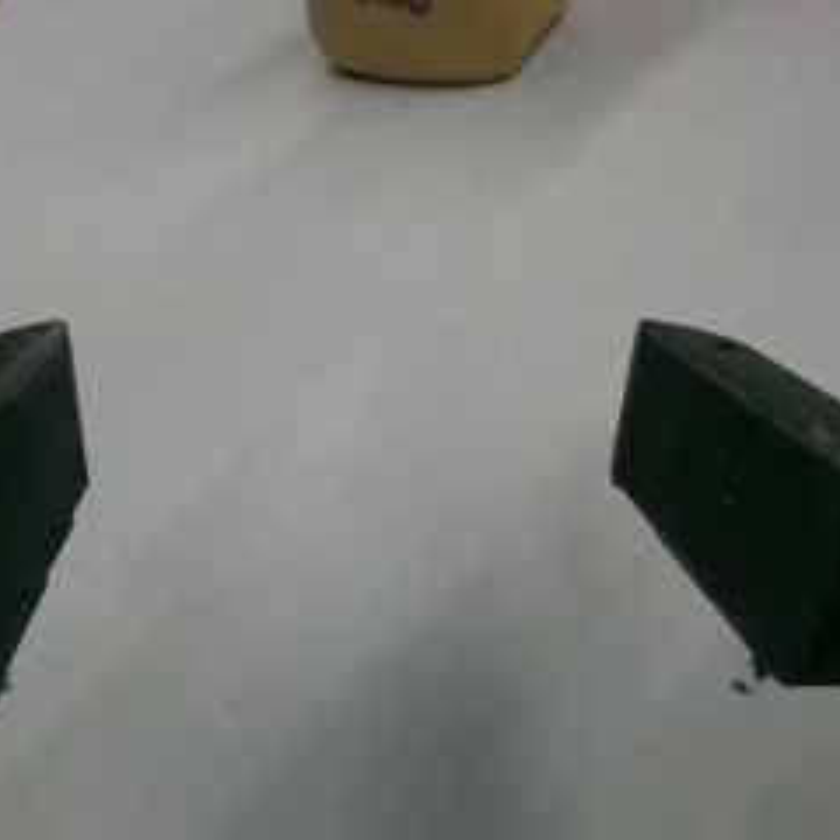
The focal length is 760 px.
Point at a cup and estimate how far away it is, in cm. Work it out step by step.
Location: (435, 40)
Edge pixels: (316, 42), (540, 42)
Size in the image = 540 - 316 = 224 px
Actual size ≈ 7.1 cm
Depth = focal length · actual size / size in the image = 760 · 7.1 / 224 = 24.1 cm
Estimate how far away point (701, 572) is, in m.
0.091
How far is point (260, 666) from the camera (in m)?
0.134
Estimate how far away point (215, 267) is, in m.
0.210
